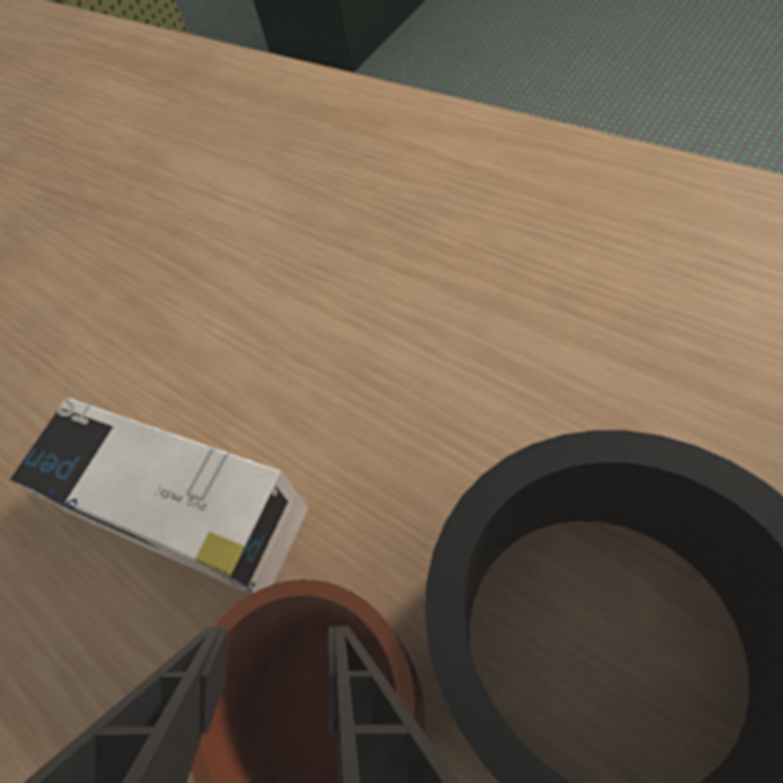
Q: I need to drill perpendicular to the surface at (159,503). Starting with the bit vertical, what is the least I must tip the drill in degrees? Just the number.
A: 0
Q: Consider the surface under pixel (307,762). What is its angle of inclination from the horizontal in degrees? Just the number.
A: 0
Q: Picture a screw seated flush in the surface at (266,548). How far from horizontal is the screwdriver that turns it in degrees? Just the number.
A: 0
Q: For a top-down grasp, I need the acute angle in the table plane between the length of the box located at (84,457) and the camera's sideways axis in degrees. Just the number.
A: 21
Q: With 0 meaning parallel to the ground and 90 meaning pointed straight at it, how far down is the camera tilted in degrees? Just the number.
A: 58
